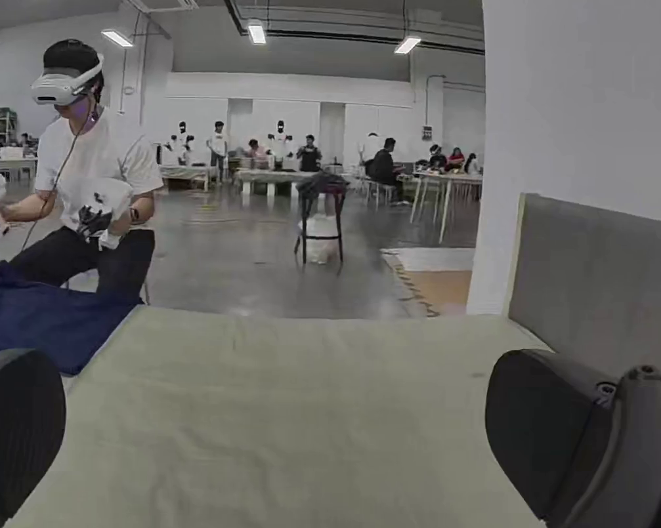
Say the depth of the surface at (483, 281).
1.523 m
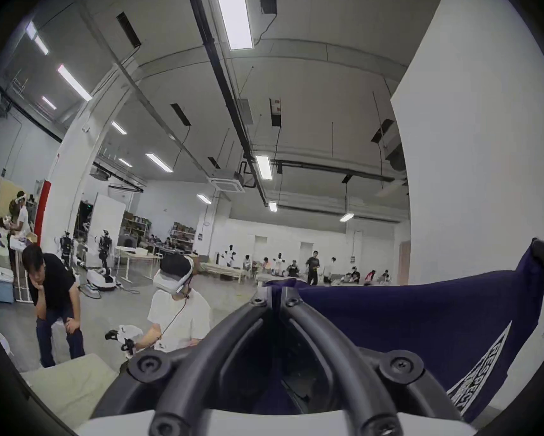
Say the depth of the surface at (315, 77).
3.300 m
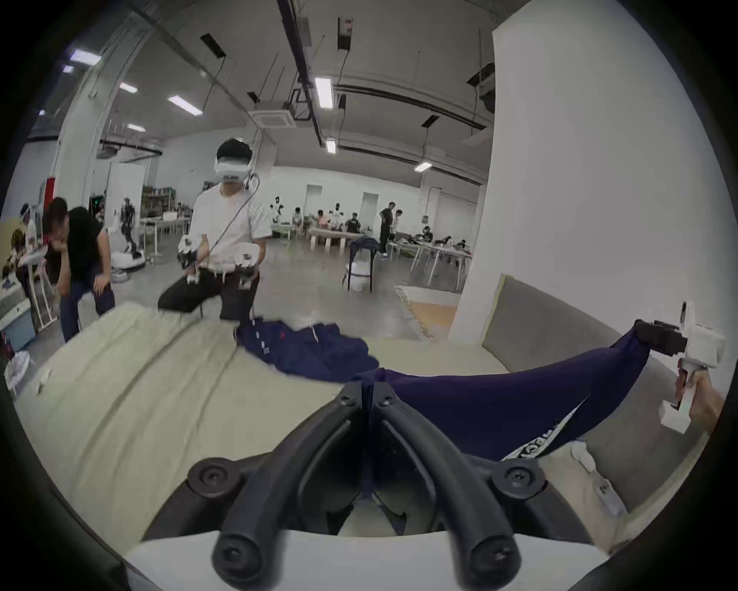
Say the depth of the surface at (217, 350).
0.620 m
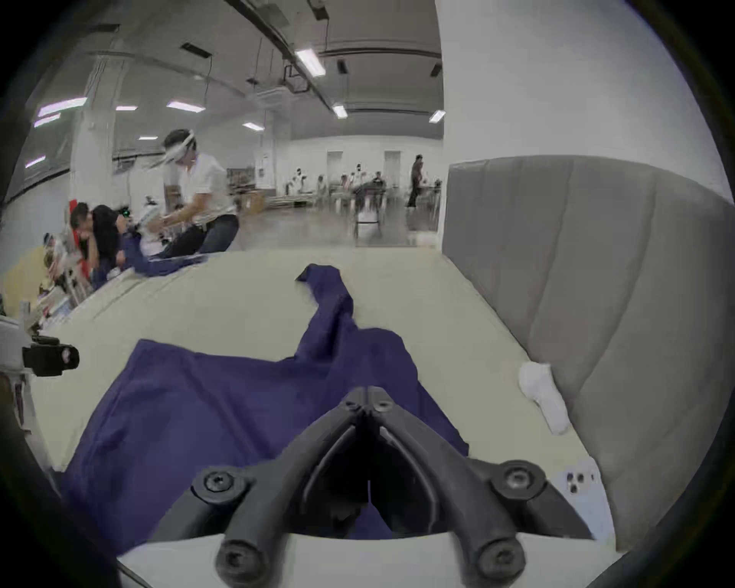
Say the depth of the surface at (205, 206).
1.046 m
